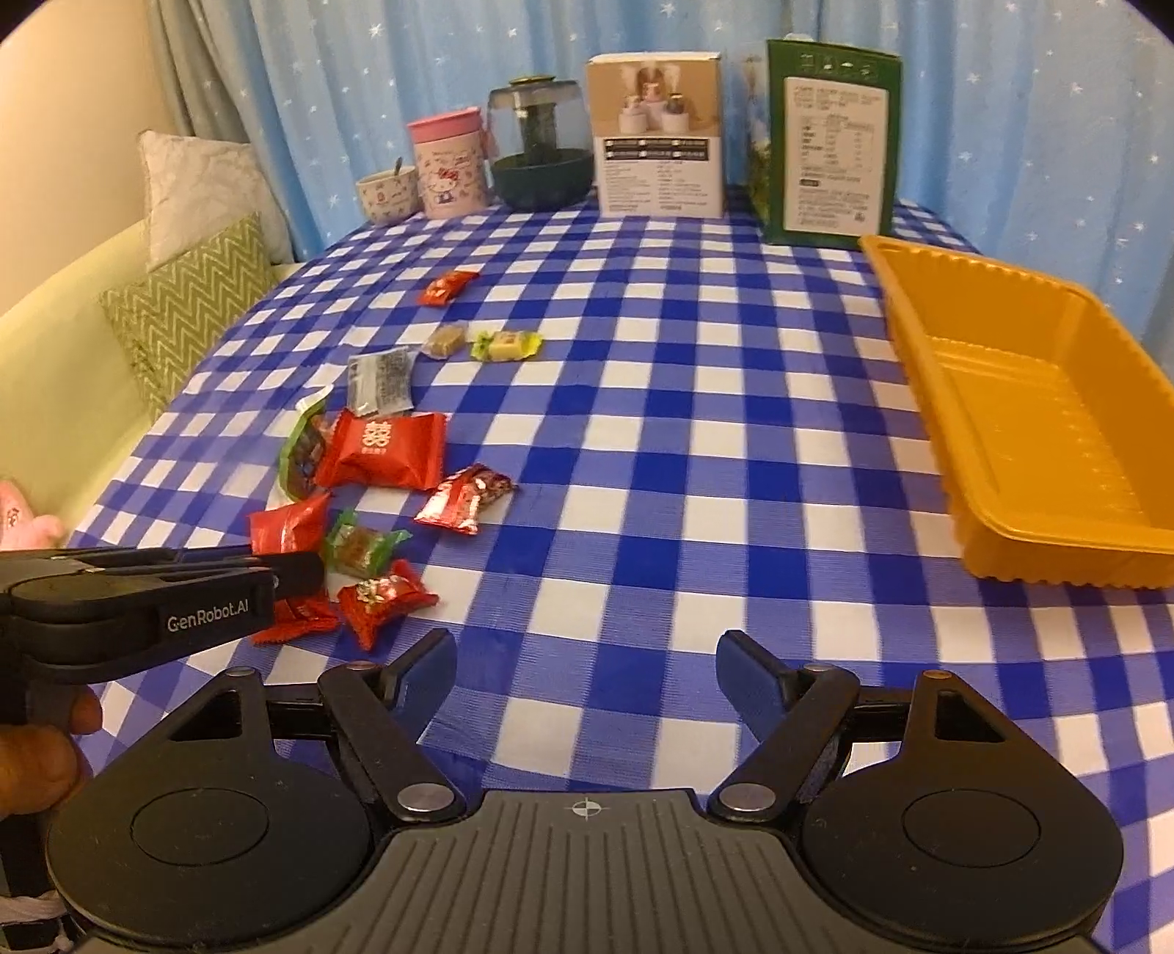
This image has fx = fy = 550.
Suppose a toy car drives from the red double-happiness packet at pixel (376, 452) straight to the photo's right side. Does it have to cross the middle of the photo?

Yes

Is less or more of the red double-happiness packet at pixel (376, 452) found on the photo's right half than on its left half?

Less

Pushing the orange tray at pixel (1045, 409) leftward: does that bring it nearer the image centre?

Yes

